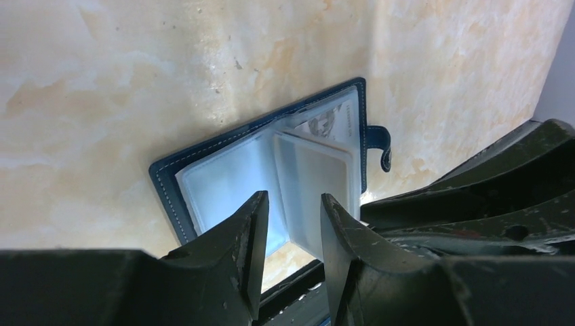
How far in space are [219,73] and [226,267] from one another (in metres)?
0.114

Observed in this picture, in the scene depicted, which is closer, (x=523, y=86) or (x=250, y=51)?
(x=250, y=51)

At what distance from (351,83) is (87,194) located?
0.172 meters

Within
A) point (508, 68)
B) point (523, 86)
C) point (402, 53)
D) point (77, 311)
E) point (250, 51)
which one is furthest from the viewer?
point (523, 86)

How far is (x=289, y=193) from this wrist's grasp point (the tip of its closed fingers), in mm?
30

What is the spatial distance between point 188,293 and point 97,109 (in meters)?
0.109

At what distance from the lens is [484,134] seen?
16.26 inches

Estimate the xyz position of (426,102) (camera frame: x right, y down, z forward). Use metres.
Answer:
(0.132, -0.059, 0.287)

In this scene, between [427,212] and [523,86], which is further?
[523,86]

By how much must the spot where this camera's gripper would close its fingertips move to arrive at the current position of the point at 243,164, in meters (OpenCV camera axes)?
(-0.029, -0.018, 0.021)

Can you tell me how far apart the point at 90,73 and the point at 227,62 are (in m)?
0.061

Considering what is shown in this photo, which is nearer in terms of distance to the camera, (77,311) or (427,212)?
(77,311)

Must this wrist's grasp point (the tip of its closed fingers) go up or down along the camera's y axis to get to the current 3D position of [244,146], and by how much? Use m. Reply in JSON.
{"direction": "up", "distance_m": 0.029}

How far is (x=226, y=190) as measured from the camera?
6.63 inches

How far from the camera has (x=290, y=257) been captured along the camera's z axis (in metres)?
0.243

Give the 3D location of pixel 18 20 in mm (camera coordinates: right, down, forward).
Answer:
(-95, -49, 101)

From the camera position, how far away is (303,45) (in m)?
0.175

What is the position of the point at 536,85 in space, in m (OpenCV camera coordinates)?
(0.409, -0.130, 0.484)

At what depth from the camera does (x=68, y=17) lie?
0.108 meters

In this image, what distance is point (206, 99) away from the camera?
0.151 meters

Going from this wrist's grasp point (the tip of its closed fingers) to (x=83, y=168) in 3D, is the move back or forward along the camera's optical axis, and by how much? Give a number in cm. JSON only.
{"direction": "back", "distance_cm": 2.1}

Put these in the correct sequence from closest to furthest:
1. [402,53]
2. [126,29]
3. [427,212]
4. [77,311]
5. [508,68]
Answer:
[77,311] < [126,29] < [427,212] < [402,53] < [508,68]

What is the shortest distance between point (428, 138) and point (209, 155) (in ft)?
0.819

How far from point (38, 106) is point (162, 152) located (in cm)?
5.1

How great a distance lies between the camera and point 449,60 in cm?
28.5

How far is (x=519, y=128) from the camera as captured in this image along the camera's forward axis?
51.2cm

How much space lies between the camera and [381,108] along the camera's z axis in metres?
0.245
